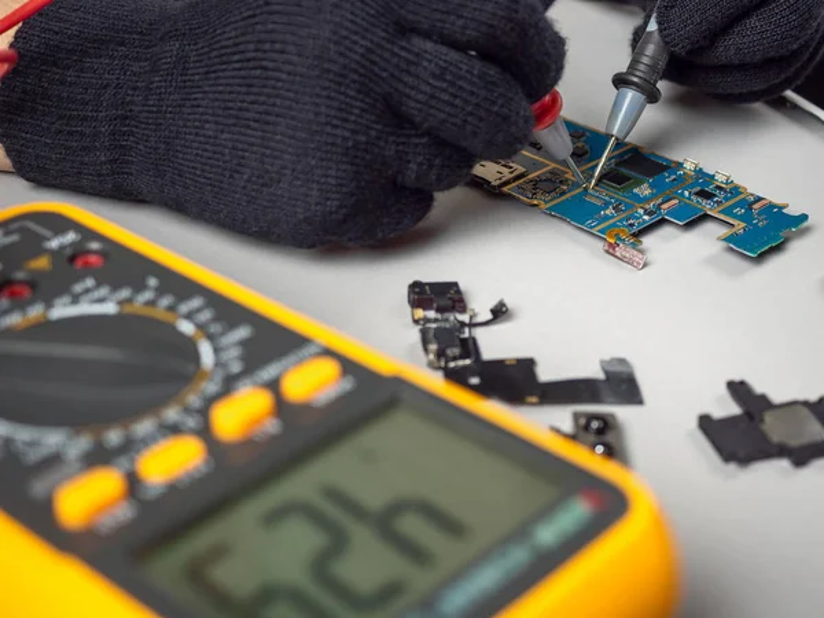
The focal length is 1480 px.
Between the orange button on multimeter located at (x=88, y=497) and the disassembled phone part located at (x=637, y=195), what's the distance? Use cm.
Straight line: 21.5 centimeters.
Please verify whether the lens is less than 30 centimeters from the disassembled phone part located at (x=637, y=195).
No.
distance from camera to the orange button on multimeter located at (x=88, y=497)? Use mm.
It's roughly 292 millimeters from the lens.
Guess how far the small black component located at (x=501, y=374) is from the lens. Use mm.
Approximately 372 millimeters.
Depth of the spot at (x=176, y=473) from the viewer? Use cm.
Approximately 30.0 centimeters.
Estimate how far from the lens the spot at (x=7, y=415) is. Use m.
Depth: 0.311 meters.
